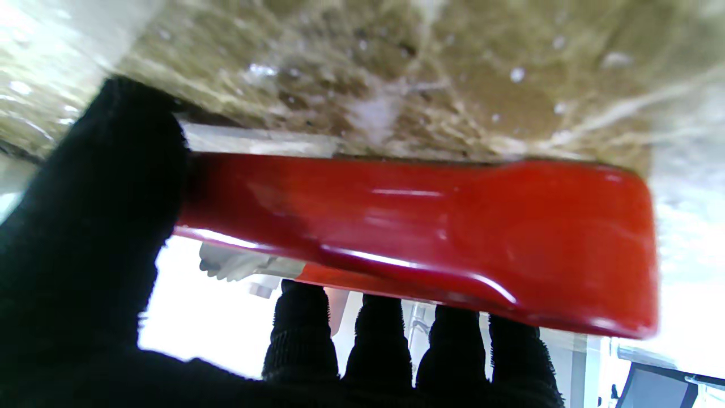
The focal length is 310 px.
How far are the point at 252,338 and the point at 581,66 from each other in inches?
22.63

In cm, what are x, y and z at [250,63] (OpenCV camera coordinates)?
(-2.1, -2.6, 5.6)

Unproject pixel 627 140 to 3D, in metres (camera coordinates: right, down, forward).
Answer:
(0.041, -0.011, 0.049)

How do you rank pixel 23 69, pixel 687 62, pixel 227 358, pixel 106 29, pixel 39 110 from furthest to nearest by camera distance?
pixel 227 358, pixel 39 110, pixel 23 69, pixel 106 29, pixel 687 62

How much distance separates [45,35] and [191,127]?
0.108 ft

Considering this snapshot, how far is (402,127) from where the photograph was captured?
2.42 inches

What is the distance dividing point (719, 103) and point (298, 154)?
79 millimetres

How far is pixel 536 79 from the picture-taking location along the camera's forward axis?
43mm

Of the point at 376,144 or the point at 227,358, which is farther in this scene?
the point at 227,358

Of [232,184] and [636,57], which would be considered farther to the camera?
[232,184]

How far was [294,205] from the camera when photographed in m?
0.066

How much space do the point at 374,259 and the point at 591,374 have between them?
0.846 m

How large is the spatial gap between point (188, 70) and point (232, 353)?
544mm

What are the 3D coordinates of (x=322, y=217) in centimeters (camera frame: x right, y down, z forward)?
(-0.9, 0.2, 6.4)

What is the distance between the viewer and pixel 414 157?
71 mm

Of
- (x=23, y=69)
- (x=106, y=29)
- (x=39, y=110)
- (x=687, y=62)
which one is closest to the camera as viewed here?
(x=687, y=62)

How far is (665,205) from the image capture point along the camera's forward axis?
2.41 inches

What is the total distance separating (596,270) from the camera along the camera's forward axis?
49 millimetres

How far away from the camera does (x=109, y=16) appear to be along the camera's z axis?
0.178 feet

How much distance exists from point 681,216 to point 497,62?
56 millimetres

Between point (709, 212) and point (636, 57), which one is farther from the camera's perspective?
point (709, 212)

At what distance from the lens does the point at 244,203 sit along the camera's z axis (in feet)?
0.231

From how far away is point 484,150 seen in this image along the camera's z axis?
6.1 cm
